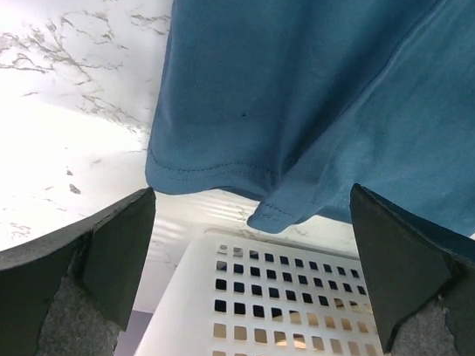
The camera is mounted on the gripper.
Operator: Guess how far the perforated white basket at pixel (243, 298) is from the lens. (in m) No need to be exact.
Robot: 0.19 metres
Operator: Guess how far the blue cloth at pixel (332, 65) is from the lens. (in m) No need to be exact.
Robot: 0.14 metres
Operator: Looking at the image, does the blue cloth sit to the right of the end effector? Return a boolean.
Robot: True
